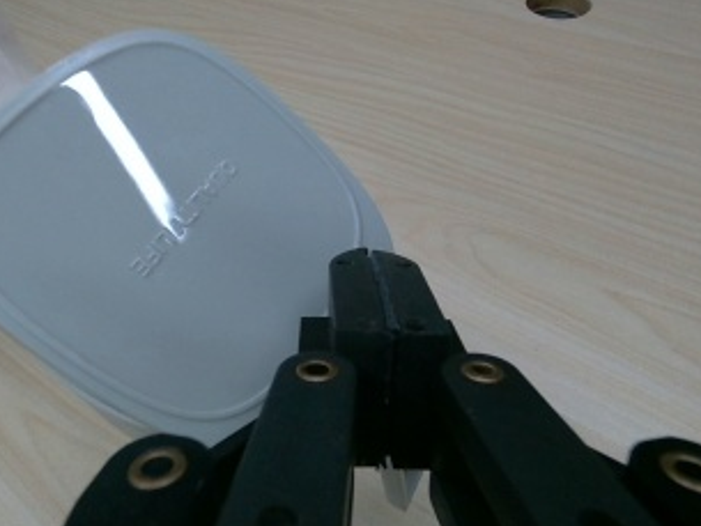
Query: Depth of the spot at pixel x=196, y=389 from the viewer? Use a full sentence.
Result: From the viewpoint of this photo, the spot at pixel x=196, y=389 is 4.7 in away.
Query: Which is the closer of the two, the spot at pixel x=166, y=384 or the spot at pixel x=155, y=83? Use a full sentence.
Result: Comparing the spot at pixel x=166, y=384 with the spot at pixel x=155, y=83, the nearer to the camera is the spot at pixel x=166, y=384.
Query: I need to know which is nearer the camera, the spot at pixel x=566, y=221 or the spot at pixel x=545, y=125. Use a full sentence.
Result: For the spot at pixel x=566, y=221 versus the spot at pixel x=545, y=125, closer to the camera is the spot at pixel x=566, y=221.
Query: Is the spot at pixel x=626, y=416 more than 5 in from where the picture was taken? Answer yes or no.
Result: yes
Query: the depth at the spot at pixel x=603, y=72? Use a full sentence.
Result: The range from the camera to the spot at pixel x=603, y=72 is 13.7 in.
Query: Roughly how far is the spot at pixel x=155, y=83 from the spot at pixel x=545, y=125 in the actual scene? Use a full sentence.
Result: The real-world distance between the spot at pixel x=155, y=83 and the spot at pixel x=545, y=125 is approximately 10.2 in.
